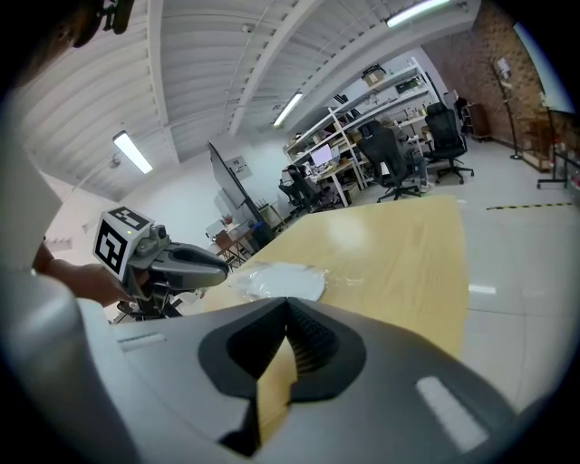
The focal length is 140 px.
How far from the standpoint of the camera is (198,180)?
2.708 metres

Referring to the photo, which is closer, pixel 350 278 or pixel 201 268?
pixel 201 268

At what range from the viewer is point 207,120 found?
6.798 feet

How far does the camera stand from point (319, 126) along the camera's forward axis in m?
2.785

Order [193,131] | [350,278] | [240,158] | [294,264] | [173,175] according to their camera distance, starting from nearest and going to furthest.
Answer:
1. [350,278]
2. [294,264]
3. [193,131]
4. [173,175]
5. [240,158]

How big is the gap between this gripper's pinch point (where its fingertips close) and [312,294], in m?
0.135

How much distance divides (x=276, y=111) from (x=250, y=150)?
1364 millimetres

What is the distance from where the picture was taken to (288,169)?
2348 millimetres

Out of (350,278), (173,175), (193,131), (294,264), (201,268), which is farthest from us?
(173,175)

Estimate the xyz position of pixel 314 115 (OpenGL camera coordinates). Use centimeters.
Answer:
(80.2, 348.7, -341.1)

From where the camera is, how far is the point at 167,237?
0.182m

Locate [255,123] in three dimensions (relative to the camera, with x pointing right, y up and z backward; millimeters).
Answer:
(-915, 2924, -3151)

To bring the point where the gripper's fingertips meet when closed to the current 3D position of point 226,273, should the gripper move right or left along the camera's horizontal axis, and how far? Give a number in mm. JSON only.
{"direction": "left", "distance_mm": 84}

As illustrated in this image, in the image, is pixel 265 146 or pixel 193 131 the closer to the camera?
pixel 193 131

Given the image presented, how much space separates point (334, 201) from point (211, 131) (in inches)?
126.90

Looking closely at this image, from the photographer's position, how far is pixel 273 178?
3.576 m

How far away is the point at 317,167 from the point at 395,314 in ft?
11.156

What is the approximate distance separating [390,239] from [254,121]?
165.50 inches

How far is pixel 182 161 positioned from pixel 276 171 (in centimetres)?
241.7

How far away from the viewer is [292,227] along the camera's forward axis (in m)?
0.644

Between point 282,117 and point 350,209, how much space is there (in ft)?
11.447

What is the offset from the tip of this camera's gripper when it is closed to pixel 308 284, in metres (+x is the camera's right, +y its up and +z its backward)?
(0.045, -0.048, -0.140)

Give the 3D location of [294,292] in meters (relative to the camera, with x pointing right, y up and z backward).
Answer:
(0.010, -0.115, -0.241)

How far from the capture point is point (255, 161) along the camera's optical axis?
3.317m

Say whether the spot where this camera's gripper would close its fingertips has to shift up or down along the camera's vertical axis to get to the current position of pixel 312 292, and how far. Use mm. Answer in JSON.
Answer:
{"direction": "down", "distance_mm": 55}

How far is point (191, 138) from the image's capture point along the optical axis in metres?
2.244

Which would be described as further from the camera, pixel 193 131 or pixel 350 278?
pixel 193 131
